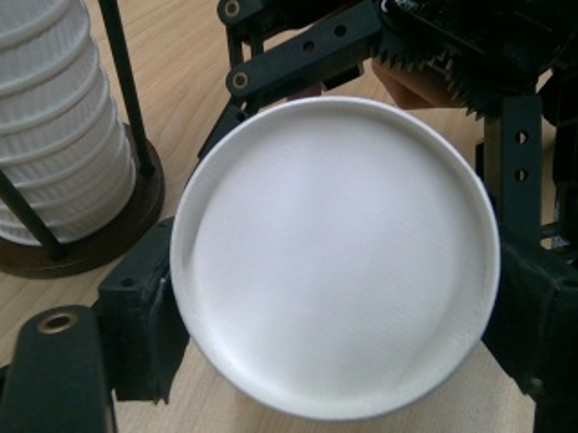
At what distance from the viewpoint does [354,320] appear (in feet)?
0.230

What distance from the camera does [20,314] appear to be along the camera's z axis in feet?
0.592

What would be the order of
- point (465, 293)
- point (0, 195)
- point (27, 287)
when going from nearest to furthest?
1. point (465, 293)
2. point (0, 195)
3. point (27, 287)

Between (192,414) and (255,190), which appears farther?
(192,414)

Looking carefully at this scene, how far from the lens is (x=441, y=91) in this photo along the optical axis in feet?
0.422

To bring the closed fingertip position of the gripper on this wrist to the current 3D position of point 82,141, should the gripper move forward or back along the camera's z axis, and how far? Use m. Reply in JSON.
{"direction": "forward", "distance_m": 0.044}

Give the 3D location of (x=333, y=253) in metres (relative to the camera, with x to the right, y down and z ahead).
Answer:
(0.008, 0.007, 0.071)

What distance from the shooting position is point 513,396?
185mm

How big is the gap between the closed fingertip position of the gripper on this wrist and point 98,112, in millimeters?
110

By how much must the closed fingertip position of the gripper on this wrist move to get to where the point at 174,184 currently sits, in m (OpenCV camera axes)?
(-0.078, -0.025, 0.120)

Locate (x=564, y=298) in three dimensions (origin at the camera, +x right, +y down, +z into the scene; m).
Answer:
(0.045, 0.013, 0.064)

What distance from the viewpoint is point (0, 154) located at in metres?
0.136

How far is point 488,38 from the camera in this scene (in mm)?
96

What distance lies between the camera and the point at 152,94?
10.73 inches

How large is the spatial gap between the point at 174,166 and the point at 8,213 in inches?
3.71

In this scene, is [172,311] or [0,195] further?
[0,195]

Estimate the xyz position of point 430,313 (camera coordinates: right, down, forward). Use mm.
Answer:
(25, 17, 70)

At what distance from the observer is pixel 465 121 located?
0.980 ft

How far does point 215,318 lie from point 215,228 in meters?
0.017

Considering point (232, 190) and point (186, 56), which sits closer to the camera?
point (232, 190)

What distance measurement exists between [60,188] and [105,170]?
0.022 metres

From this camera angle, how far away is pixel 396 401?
67 mm

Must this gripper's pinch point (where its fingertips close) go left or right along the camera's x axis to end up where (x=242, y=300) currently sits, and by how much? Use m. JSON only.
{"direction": "left", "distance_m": 0.018}

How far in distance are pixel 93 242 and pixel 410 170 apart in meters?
0.174

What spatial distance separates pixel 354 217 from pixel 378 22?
0.062 m

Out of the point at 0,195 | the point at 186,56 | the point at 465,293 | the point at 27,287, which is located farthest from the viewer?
the point at 186,56

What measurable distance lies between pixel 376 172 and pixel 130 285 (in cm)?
4.8
